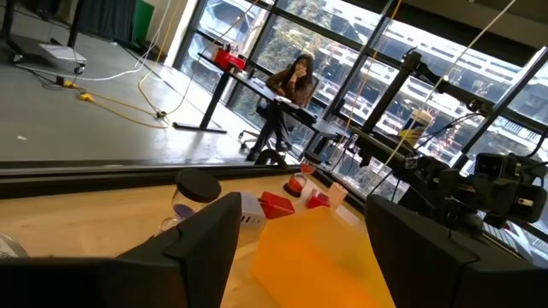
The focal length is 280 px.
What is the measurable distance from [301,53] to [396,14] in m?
1.285

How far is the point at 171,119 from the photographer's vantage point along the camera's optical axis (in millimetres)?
2933

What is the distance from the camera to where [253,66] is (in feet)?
14.142

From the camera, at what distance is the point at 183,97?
379.0cm

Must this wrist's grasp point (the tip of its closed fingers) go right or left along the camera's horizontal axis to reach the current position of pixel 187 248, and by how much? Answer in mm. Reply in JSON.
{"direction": "left", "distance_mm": 30}

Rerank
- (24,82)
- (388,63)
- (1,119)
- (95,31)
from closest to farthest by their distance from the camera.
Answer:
(1,119), (24,82), (388,63), (95,31)

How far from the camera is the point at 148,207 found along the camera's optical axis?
35.8 centimetres

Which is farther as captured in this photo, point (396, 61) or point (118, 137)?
point (396, 61)

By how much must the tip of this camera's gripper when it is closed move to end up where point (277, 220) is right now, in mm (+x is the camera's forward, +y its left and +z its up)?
(235, 9, -60)

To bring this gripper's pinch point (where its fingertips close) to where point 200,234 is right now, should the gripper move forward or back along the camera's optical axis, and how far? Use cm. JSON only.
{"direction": "back", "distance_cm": 4.0}

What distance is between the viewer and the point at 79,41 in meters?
3.676

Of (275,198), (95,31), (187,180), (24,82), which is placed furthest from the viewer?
(95,31)

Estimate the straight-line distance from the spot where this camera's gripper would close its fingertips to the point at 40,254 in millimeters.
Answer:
260

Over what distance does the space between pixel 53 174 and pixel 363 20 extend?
388.0cm

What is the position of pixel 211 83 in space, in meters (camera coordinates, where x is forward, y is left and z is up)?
(4.442, 1.037, 1.180)

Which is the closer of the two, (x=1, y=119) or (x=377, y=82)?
(x=1, y=119)

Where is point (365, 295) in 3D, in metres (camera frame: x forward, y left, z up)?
(0.293, -0.094, -0.148)

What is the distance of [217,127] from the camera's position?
11.291ft

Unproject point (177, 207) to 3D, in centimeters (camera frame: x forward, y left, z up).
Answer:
(28.0, 10.0, -5.1)

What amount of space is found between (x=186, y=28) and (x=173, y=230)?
5.359 metres

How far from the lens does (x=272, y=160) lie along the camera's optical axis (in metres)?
0.713

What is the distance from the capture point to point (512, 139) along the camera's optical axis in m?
2.775

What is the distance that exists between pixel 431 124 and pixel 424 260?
1.567 meters

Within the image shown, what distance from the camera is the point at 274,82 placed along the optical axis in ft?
10.742

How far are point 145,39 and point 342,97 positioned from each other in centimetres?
361.8

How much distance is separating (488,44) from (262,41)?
285.4 centimetres

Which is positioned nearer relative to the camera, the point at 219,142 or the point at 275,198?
the point at 275,198
